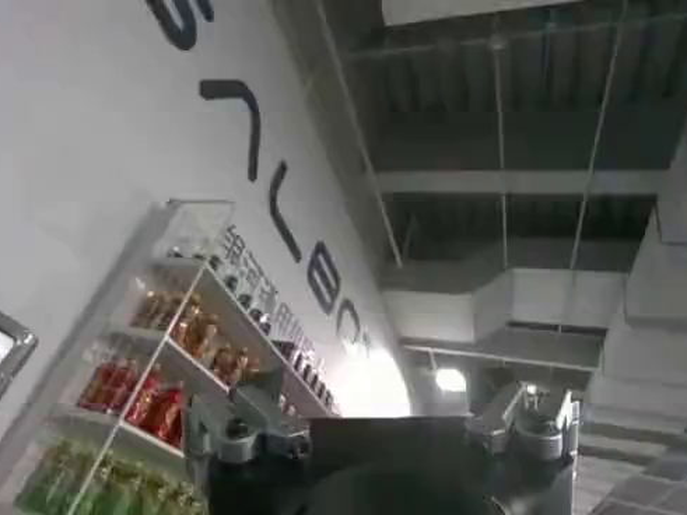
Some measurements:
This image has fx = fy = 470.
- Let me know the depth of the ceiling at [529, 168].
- Looks like 373.9 cm.
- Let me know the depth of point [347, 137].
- Looks like 411.6 cm.
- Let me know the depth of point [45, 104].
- Looks like 163.5 cm.
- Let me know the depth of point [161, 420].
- Looks like 185.2 cm.
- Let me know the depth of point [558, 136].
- Looks like 382.9 cm.
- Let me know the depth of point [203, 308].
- Looks like 216.5 cm.
